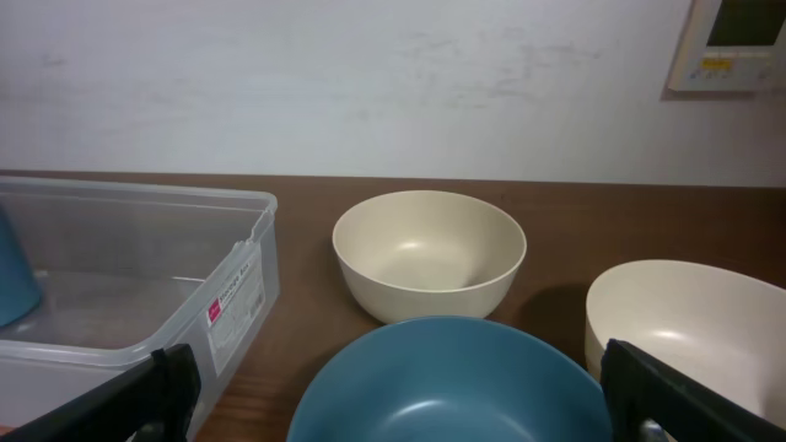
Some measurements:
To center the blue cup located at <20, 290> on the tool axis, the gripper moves 34 centimetres left and 14 centimetres down.
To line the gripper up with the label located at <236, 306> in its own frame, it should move 11 centimetres left and 10 centimetres down.
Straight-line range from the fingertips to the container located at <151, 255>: 38 centimetres.
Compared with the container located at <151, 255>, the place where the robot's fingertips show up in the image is lower.
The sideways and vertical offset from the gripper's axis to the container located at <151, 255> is 24 centimetres left and 12 centimetres down.
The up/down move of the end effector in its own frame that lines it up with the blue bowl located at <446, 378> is 13 centimetres down.
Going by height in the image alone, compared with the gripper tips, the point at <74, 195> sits higher.
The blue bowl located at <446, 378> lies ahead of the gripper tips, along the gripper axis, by 12 centimetres.
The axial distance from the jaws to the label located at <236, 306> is 16 centimetres.
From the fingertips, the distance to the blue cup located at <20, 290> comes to 43 centimetres.
